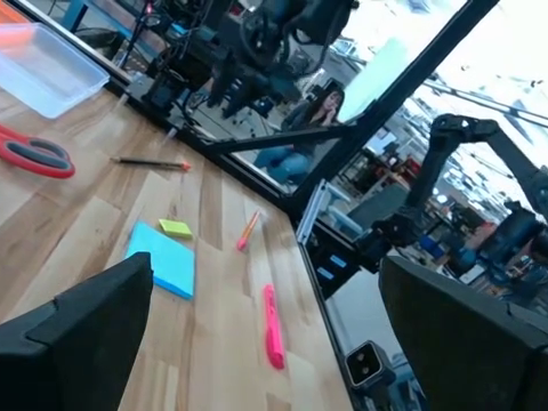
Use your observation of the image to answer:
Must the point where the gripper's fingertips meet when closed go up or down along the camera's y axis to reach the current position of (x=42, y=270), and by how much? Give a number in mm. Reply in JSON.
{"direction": "down", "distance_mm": 31}

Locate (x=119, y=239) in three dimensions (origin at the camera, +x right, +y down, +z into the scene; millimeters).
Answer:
(-160, 35, 369)

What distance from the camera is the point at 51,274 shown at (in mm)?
278

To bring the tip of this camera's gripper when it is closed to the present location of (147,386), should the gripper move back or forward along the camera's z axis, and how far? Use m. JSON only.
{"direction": "forward", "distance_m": 0.155}

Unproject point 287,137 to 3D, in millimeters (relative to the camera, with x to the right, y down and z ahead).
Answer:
(25, -137, 752)

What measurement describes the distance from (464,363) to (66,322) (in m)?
0.08

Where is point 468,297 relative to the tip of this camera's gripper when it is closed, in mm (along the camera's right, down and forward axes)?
(41, -1, -28)

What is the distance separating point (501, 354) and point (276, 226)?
2.162ft

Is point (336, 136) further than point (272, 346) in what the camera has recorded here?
Yes

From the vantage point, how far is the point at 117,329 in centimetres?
7.7

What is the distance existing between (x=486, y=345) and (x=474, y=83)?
4.55m

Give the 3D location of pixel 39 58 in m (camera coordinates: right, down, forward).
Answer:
(-0.374, -0.234, 0.556)

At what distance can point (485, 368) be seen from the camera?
0.07 metres

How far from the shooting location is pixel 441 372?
84 millimetres

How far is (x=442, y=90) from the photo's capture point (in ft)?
13.35

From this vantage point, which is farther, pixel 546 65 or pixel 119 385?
pixel 546 65

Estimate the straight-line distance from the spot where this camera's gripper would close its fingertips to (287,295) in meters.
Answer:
0.44

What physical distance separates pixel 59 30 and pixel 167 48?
24.4 centimetres

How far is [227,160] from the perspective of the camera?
30.34 inches

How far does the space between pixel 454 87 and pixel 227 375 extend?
438.8cm

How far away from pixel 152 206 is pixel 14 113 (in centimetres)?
19.1

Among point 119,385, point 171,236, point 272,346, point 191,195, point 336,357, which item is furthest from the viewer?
point 191,195

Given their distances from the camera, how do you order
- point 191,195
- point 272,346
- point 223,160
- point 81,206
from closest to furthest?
point 81,206 → point 272,346 → point 191,195 → point 223,160

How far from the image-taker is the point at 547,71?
3629 mm

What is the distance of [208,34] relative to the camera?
0.62 meters

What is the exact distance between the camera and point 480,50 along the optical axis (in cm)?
385.5

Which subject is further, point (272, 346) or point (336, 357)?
point (336, 357)
